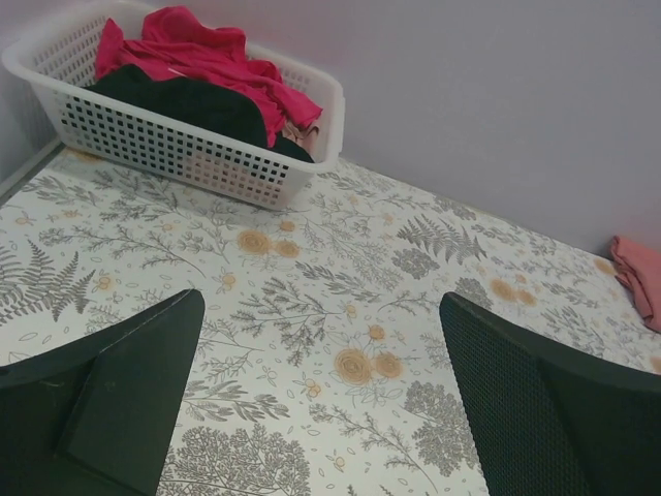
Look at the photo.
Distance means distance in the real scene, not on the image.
Measured point to point, the spot at pixel x=614, y=251 and the spot at pixel x=318, y=365 are 65.6 centimetres apart.
The 3D distance between the spot at pixel x=454, y=75 and the spot at pixel x=479, y=209 comes to 25.5 centimetres.
Looking through the camera, the spot at pixel x=454, y=75 is about 59.2 centimetres away.
Comparing the spot at pixel x=207, y=254 and the spot at pixel x=614, y=251, the more distant object is the spot at pixel x=614, y=251.
Measured in 3D, the distance from the spot at pixel x=434, y=301 to the spot at pixel x=375, y=128 is 30.7 centimetres.
Comparing how far the spot at pixel x=375, y=128 and the spot at pixel x=434, y=301 are from the camera, the nearer is the spot at pixel x=434, y=301.
Seen from the camera, the spot at pixel x=318, y=365 lies at a depth of 39.5 centimetres.
